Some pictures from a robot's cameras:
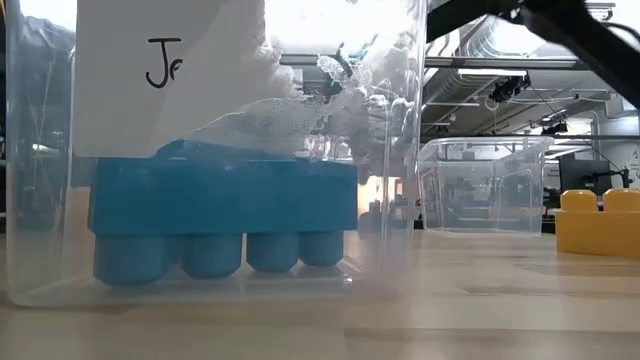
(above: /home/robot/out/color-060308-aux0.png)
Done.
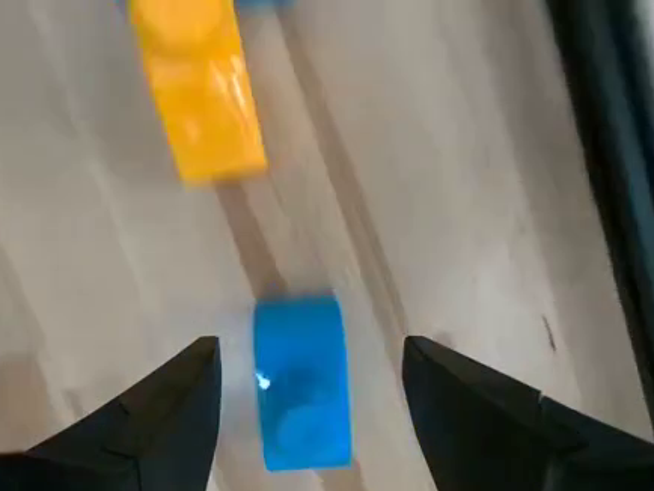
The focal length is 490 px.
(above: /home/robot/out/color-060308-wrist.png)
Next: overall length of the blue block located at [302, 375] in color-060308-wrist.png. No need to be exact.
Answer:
about 6 centimetres
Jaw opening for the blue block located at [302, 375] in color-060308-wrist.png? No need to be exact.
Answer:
about 3 centimetres
